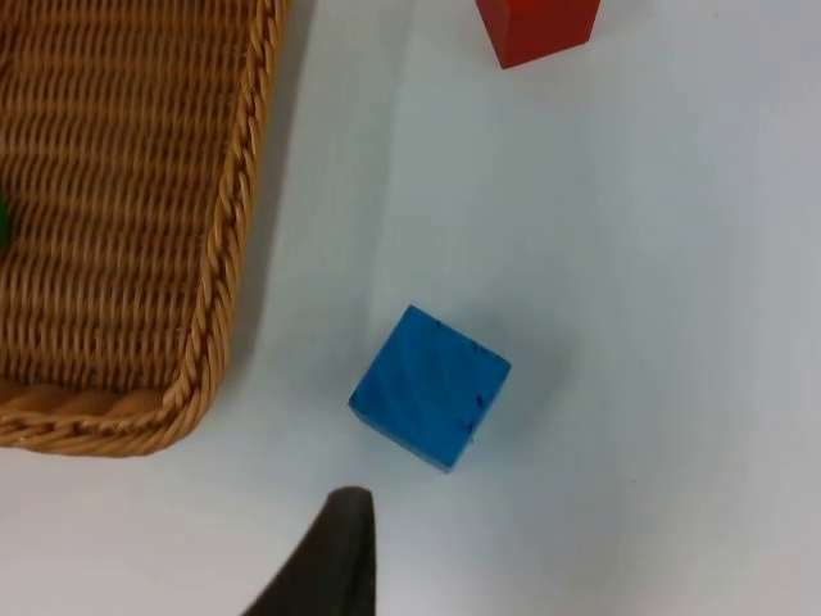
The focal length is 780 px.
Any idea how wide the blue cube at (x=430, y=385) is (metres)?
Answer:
0.049 m.
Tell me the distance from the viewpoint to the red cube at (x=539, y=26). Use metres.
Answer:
0.378 m.
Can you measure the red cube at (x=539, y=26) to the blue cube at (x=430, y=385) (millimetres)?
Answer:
187 mm.
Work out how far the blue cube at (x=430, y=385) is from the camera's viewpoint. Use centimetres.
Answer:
31.6 cm.
